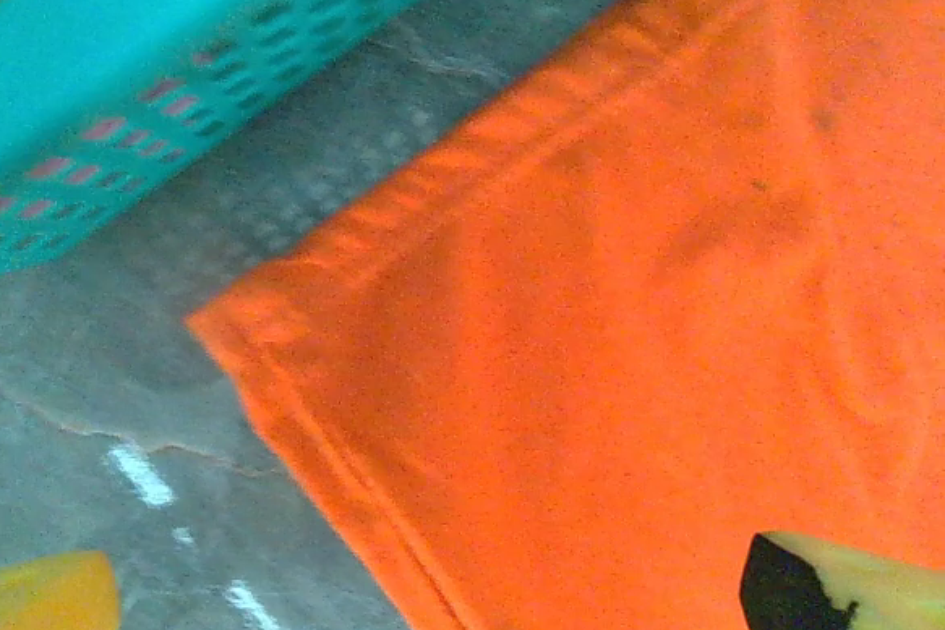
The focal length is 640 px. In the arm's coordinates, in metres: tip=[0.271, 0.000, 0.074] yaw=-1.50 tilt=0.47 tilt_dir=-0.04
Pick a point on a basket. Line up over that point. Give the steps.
Basket: pixel (107, 70)
Going straight down, the gripper lands at: (414, 479)
Error right in the image ~ -0.027 m
Error up in the image ~ 0.056 m
Image right, in the arm's axes = (cos(yaw), sin(yaw)) = (cos(-1.50), sin(-1.50)) = (0.071, -0.997)
Image up, in the arm's axes = (-sin(yaw), cos(yaw)) = (0.997, 0.071)
Move = error right * image right + error up * image up = -0.027 * (0.071, -0.997) + 0.056 * (0.997, 0.071) = (0.054, 0.031) m
Target = tip + move = (0.271, 0.000) + (0.054, 0.031) = (0.325, 0.031) m
Length of the move = sqrt(0.054**2 + 0.031**2) = 0.062 m
Already lined up (within 0.02 m)? 0.062 >= 0.02, so no
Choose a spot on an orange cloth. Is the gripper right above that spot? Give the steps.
Orange cloth: pixel (626, 334)
Going straight down, the gripper lands at: (414, 479)
Error right in the image ~ 0.055 m
Error up in the image ~ 0.034 m
Image right, in the arm's axes = (cos(yaw), sin(yaw)) = (cos(-1.50), sin(-1.50)) = (0.071, -0.997)
Image up, in the arm's axes = (-sin(yaw), cos(yaw)) = (0.997, 0.071)
Move = error right * image right + error up * image up = 0.055 * (0.071, -0.997) + 0.034 * (0.997, 0.071) = (0.038, -0.052) m
Target = tip + move = (0.271, 0.000) + (0.038, -0.052) = (0.309, -0.052) m
Length of the move = sqrt(0.038**2 + (-0.052)**2) = 0.064 m
Lined up (within 0.02 m)? 0.064 >= 0.02, so no
